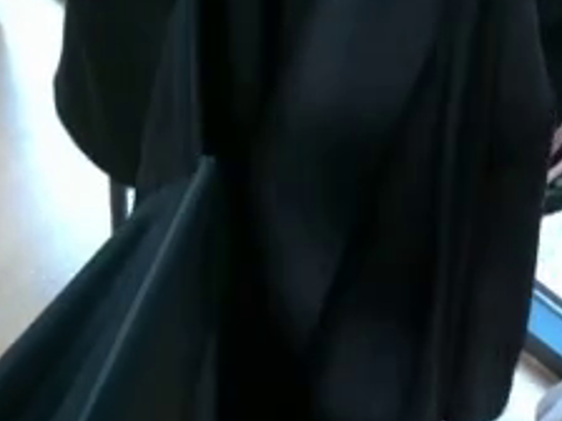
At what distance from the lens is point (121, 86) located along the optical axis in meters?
0.616

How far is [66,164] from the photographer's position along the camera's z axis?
1527mm

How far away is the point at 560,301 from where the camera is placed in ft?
4.426

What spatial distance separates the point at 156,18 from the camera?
1.823ft
